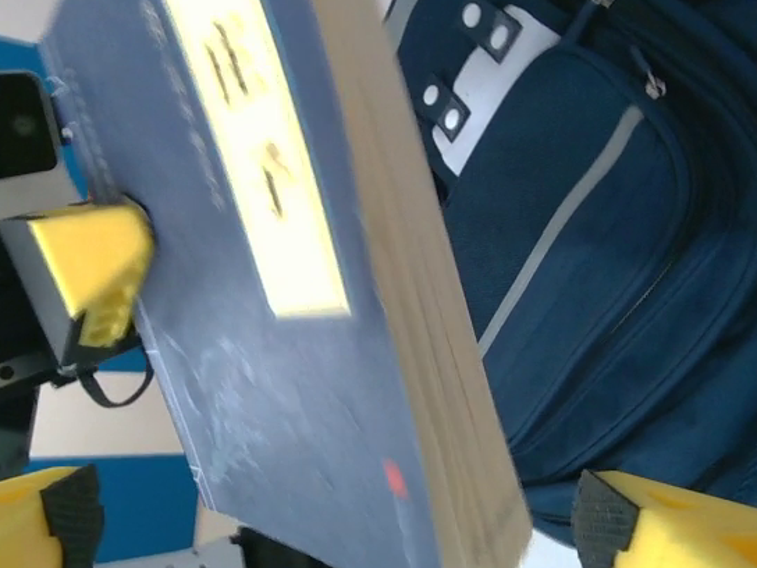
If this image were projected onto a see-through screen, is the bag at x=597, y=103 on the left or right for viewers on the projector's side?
right
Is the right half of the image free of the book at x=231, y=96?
yes
